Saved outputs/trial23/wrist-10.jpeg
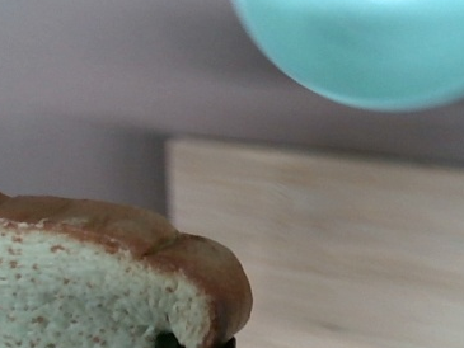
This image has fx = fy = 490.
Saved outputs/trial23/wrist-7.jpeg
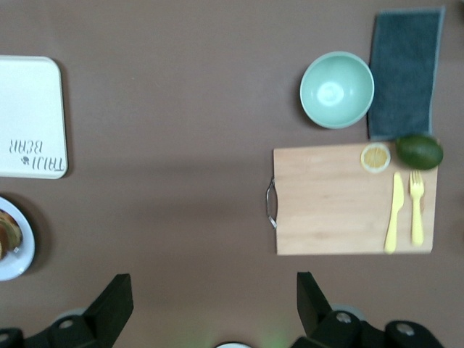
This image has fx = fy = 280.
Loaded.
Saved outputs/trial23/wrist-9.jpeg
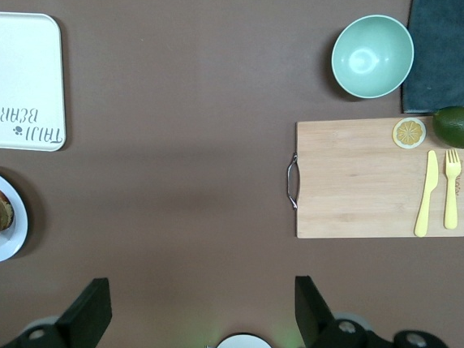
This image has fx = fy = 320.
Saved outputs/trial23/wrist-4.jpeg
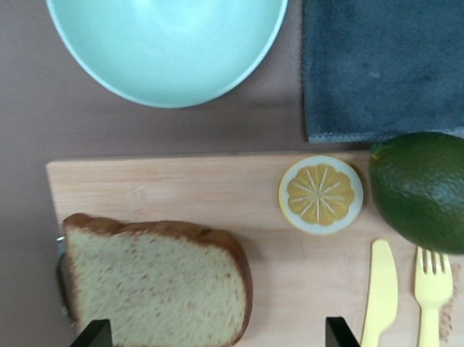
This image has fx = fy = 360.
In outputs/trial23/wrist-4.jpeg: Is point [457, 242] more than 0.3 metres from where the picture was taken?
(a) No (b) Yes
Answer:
(a) No
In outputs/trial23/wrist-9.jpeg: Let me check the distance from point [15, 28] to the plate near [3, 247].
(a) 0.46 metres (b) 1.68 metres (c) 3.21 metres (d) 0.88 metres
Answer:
(a) 0.46 metres
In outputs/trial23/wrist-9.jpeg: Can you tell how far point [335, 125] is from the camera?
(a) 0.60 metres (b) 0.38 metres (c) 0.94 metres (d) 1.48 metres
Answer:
(a) 0.60 metres
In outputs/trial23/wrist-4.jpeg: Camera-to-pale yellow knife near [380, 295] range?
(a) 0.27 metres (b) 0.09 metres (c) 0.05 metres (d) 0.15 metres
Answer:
(a) 0.27 metres
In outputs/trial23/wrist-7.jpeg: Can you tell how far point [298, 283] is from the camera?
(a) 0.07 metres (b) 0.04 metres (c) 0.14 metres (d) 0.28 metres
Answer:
(c) 0.14 metres
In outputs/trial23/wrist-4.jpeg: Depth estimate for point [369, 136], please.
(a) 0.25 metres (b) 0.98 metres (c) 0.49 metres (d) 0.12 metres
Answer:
(a) 0.25 metres
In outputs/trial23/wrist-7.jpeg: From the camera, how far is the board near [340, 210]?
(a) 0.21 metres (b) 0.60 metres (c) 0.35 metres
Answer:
(b) 0.60 metres
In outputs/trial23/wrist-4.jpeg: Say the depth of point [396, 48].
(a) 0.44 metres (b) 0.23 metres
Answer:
(b) 0.23 metres
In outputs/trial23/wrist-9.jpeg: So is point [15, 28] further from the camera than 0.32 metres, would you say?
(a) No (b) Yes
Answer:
(b) Yes
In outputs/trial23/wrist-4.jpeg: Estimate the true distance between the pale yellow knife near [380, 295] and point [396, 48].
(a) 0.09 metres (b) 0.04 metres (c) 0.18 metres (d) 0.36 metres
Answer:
(c) 0.18 metres
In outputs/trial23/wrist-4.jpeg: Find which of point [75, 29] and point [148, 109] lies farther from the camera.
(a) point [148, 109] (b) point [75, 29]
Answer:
(a) point [148, 109]
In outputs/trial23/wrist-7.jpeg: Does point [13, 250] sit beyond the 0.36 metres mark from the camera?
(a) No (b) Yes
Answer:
(b) Yes
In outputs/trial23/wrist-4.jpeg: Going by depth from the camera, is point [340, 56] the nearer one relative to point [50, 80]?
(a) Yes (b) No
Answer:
(a) Yes
